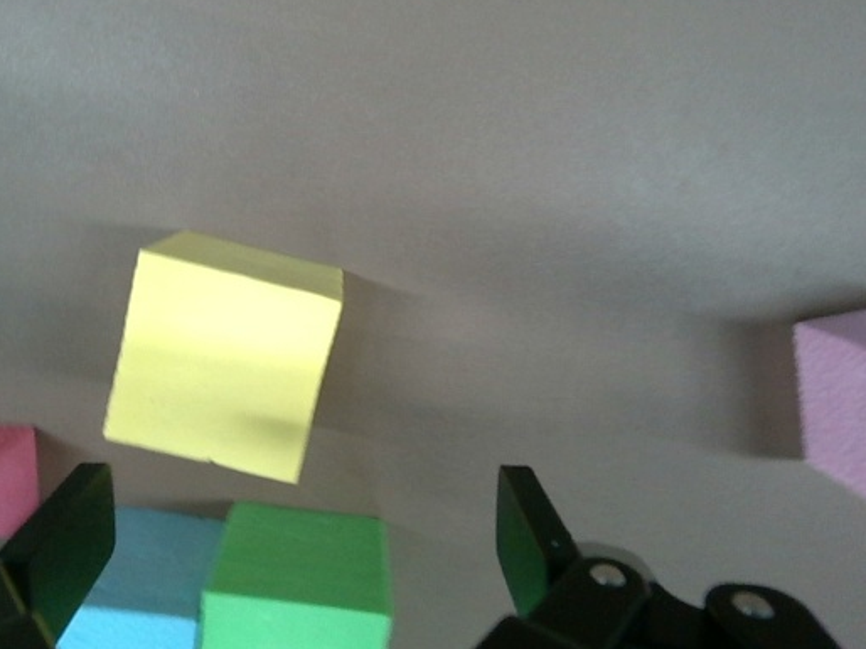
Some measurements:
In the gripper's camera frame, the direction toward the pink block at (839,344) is up.
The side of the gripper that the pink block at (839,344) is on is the right.
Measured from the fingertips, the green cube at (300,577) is eighty millimetres away.
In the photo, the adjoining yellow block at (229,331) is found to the left of the gripper.
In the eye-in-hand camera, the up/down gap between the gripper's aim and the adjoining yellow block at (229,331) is thirty-six millimetres up.
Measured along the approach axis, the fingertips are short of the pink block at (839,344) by seventy-four millimetres.
